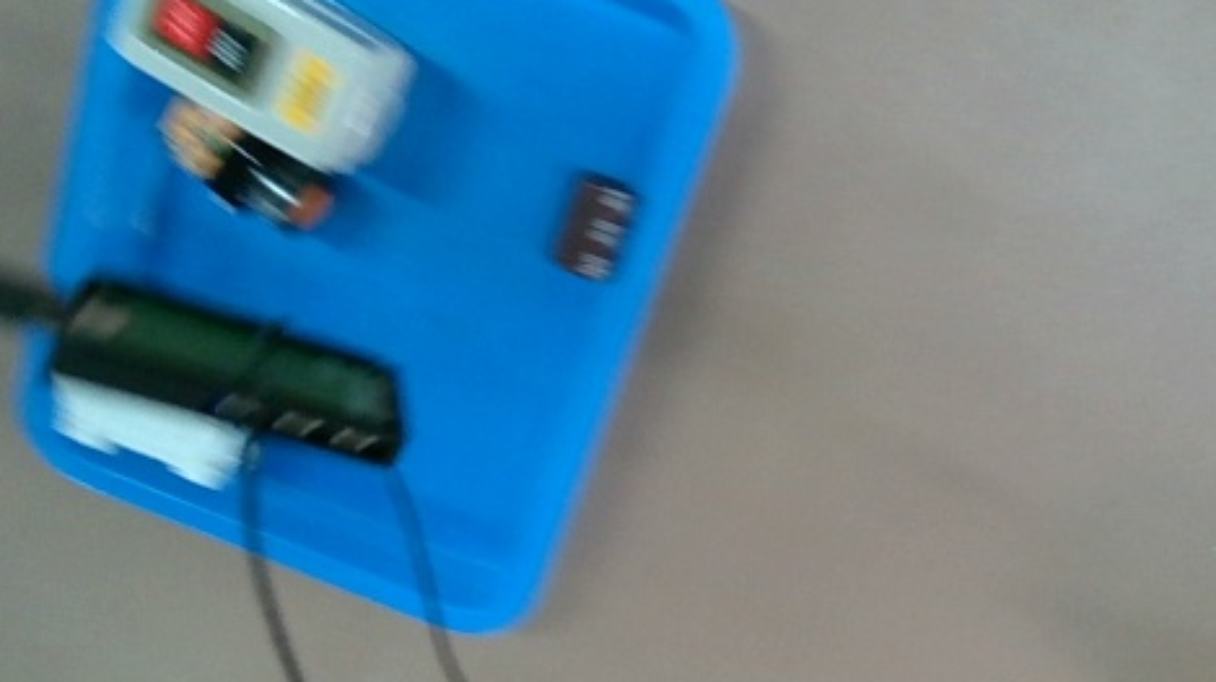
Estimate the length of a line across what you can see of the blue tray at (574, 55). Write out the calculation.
Real size ≈ 26.4 cm
Edge pixels: (80, 101), (644, 317)
Apparent size = √((644 - 80)² + (317 - 101)²) = 604 px
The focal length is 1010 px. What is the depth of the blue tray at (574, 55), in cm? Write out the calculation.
Depth = focal length × real size / apparent size = 1010 × 26.4 / 604 = 44.1 cm
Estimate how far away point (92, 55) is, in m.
0.43
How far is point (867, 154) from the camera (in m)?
0.45
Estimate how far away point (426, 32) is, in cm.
44.7
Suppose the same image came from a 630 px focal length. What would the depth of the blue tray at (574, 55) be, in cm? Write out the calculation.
Depth = focal length × real size / apparent size = 630 × 26.4 / 604 = 27.5 cm
